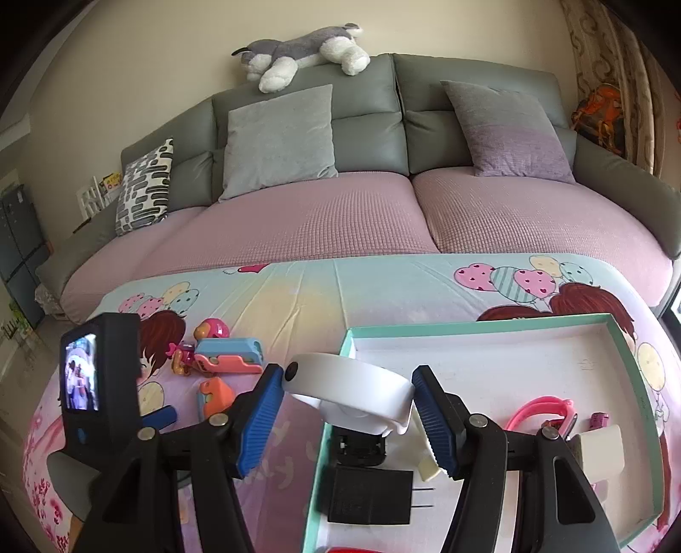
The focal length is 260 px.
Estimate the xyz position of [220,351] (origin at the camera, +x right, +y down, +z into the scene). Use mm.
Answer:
(-119, 49, 227)

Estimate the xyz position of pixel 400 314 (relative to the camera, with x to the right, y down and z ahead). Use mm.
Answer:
(58, 15, 274)

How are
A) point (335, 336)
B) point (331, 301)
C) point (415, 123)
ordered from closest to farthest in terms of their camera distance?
point (335, 336)
point (331, 301)
point (415, 123)

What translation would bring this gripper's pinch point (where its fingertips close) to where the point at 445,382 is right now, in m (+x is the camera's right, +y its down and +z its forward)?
(0.084, 0.033, 0.075)

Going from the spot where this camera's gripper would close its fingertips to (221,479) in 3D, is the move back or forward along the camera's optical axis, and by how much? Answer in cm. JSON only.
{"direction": "back", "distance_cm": 7.8}

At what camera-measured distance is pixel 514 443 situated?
0.211ft

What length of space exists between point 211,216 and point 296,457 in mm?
713

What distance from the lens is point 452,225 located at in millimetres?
454

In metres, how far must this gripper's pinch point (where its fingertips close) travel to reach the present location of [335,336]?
0.14

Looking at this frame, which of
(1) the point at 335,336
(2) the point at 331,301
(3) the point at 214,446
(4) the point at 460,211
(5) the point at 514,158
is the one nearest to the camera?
(3) the point at 214,446

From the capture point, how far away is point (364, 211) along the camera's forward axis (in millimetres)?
519

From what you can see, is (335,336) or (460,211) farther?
(460,211)

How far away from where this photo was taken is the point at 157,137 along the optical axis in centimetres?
86.1

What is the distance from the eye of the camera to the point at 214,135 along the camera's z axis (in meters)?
0.90

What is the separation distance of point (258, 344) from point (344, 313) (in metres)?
0.10

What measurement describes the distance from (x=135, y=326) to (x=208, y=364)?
0.13m

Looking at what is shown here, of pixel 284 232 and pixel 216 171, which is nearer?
pixel 284 232

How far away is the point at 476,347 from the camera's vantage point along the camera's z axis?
0.718ft

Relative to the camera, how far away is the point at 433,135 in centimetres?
72.5

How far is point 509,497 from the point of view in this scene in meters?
0.12

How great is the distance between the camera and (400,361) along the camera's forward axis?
22.8 cm

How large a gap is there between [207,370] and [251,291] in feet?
0.47

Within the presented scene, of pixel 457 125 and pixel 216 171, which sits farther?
pixel 216 171

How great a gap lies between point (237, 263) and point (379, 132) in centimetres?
68.4

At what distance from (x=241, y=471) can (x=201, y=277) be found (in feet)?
1.39

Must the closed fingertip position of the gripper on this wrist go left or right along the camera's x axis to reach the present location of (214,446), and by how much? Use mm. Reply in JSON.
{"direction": "left", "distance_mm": 40}

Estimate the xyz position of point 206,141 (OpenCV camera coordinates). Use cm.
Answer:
(-62.0, -71.0, 89.2)
